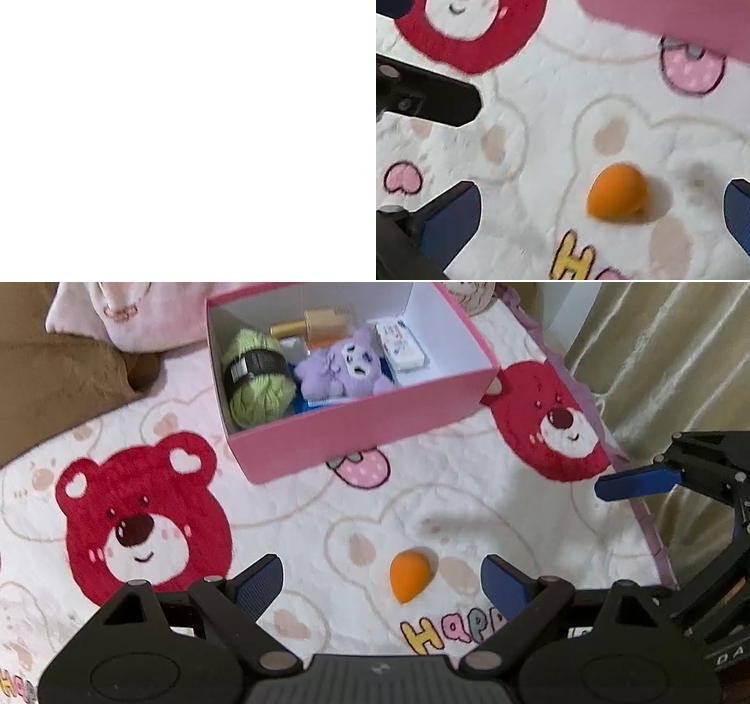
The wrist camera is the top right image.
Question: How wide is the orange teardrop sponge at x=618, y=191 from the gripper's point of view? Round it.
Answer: 2 inches

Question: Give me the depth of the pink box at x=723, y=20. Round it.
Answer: 14 inches

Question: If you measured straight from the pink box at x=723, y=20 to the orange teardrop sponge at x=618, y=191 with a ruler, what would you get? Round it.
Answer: 6 inches

